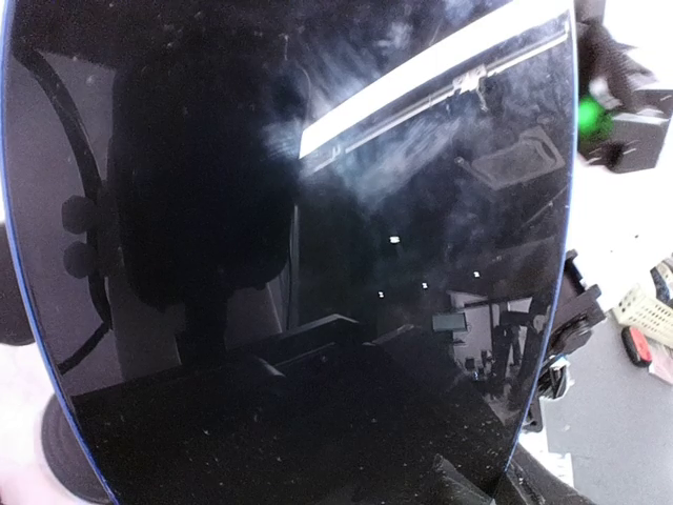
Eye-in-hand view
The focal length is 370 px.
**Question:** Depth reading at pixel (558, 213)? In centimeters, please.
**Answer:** 4.8

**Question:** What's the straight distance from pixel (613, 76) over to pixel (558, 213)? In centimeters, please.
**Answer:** 12.7

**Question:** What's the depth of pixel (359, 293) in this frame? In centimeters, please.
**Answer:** 4.5

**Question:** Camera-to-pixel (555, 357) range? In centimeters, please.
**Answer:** 32.3

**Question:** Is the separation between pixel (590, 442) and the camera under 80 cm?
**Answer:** yes

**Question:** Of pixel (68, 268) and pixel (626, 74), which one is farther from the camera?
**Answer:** pixel (626, 74)

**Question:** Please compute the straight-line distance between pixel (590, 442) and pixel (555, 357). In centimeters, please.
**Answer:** 16.3

